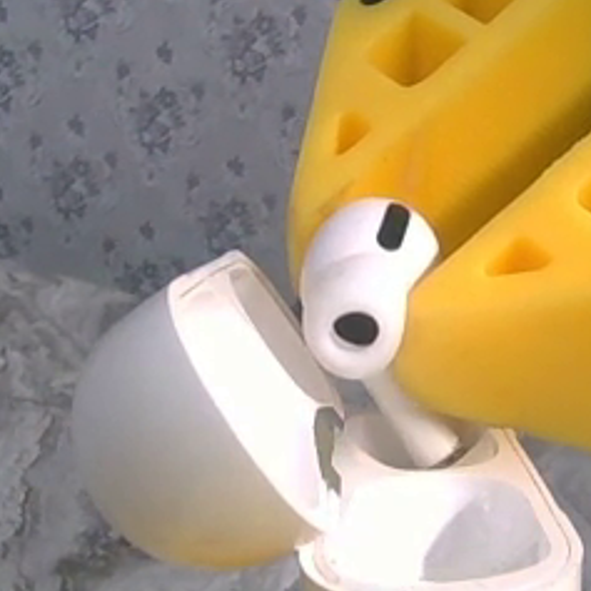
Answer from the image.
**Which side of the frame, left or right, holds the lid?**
left

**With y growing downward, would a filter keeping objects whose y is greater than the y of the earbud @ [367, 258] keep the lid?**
yes

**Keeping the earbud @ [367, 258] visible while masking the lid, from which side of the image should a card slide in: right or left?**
left

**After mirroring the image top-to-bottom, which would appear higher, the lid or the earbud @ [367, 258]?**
the lid

